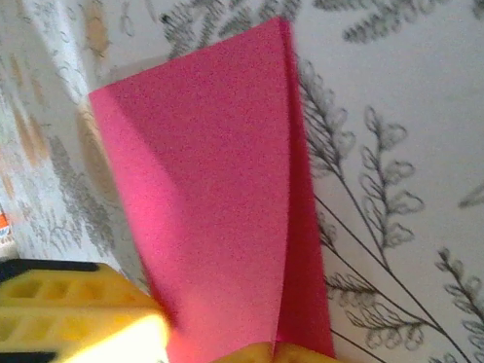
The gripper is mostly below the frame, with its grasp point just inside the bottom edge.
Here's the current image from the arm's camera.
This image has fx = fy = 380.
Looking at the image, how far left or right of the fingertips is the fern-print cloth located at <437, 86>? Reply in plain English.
Should be 2.1 cm right.
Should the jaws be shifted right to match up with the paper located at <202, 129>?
no
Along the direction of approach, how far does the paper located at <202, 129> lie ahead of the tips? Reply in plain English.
Approx. 2.4 cm.
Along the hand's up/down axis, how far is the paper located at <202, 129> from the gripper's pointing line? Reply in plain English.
A correction of 5.2 cm up.
